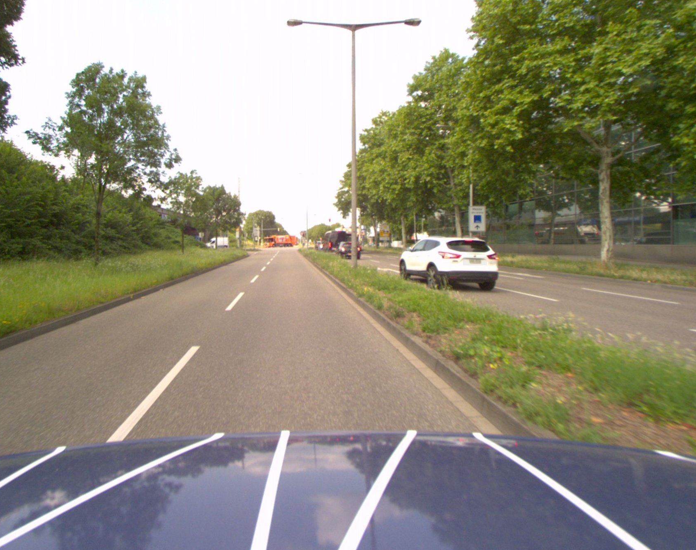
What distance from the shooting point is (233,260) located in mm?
29467

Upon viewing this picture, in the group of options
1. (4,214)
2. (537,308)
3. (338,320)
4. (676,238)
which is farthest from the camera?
(676,238)

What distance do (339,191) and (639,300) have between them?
5186 cm

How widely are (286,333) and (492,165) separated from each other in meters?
16.9

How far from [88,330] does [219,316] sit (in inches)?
105

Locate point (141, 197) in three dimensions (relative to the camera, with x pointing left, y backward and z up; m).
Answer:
(9.72, -15.89, 3.59)

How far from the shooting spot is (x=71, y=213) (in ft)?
62.1

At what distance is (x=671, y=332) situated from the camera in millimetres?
7974

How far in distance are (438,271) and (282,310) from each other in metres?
4.65

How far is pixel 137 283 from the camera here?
11.3 metres

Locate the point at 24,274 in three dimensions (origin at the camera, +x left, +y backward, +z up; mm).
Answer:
(10643, -10691, -47)

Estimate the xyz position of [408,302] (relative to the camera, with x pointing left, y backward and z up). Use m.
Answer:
(-1.24, -8.72, -0.58)

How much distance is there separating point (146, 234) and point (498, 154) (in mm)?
24122

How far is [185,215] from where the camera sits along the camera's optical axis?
2955 centimetres

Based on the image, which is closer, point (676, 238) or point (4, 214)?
point (4, 214)

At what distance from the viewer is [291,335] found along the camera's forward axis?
6887 millimetres

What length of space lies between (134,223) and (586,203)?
1818 inches

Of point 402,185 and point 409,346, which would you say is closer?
point 409,346

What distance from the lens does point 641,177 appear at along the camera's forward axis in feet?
56.8

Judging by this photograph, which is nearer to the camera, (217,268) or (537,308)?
(537,308)

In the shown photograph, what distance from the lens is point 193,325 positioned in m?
7.29

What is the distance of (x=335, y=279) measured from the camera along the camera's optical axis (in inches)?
558

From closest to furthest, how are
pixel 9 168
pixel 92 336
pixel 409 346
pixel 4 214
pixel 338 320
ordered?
pixel 409 346 < pixel 92 336 < pixel 338 320 < pixel 4 214 < pixel 9 168
